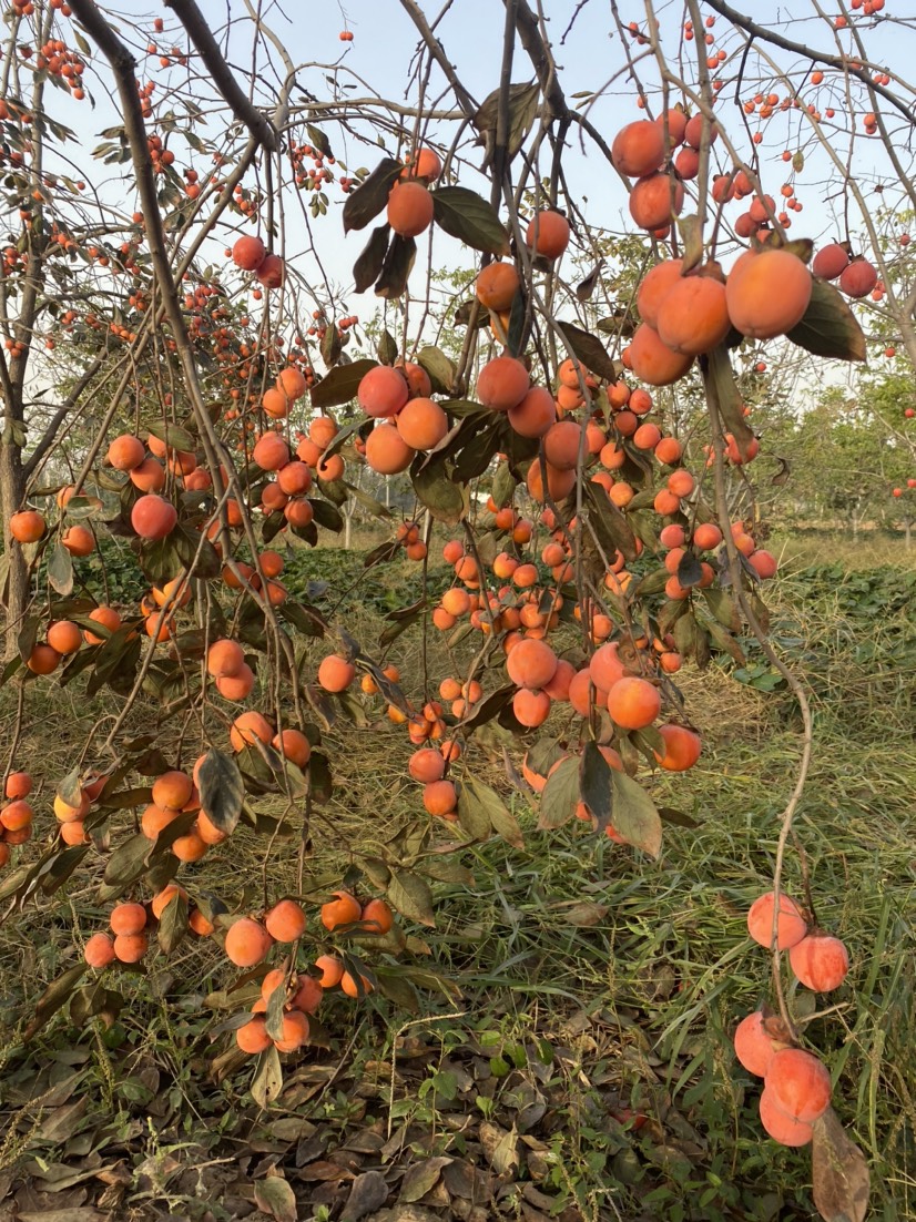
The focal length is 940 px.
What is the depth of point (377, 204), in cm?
92.4
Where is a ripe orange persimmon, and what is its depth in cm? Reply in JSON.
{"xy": [767, 292], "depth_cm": 61.9}
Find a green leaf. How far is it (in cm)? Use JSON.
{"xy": [726, 396], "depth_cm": 65.1}
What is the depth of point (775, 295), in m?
0.619
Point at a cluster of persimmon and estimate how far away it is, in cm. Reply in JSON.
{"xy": [771, 1032], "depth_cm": 81.4}
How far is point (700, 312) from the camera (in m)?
0.637
